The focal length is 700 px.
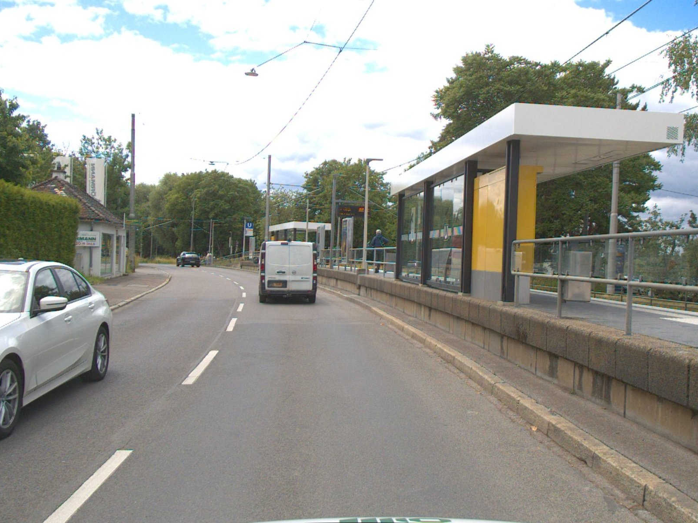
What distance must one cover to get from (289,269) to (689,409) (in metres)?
17.3

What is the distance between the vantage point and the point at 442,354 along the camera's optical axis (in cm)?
1132

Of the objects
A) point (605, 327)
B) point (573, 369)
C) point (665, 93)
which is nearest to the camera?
point (605, 327)

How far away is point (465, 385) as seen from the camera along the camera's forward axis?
8.67 m

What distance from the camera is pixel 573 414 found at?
643 centimetres

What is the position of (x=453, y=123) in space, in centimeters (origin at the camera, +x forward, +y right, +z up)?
(4845, 717, 905)

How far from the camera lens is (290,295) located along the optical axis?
862 inches

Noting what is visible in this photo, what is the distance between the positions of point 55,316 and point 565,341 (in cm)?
538

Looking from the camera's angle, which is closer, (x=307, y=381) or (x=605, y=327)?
(x=605, y=327)

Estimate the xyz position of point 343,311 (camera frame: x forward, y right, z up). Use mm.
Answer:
(19799, -145, -1347)

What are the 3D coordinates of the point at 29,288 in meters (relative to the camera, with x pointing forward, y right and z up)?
(9.32, -4.20, -0.34)

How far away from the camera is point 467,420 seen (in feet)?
22.4

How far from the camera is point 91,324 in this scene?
324 inches

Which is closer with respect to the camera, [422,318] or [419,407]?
[419,407]

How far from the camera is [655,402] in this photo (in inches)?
227

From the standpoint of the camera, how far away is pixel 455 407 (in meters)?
7.43

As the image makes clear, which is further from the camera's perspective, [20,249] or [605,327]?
[20,249]

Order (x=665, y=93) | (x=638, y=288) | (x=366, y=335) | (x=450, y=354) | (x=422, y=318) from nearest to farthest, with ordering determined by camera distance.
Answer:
(x=638, y=288) < (x=450, y=354) < (x=366, y=335) < (x=422, y=318) < (x=665, y=93)

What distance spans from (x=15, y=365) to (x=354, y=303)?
17.7 metres

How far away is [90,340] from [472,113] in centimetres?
3903

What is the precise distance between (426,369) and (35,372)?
5.24 metres

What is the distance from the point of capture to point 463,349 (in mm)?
10782

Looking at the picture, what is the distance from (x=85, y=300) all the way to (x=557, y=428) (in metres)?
4.99
